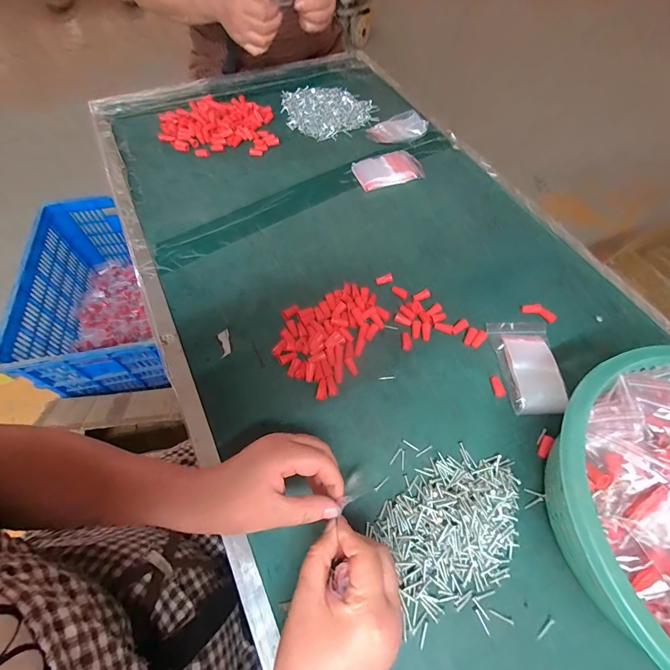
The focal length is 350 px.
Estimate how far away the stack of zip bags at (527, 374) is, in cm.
40.9
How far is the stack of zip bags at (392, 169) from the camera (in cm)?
58.4
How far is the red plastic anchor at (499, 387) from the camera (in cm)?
40.0
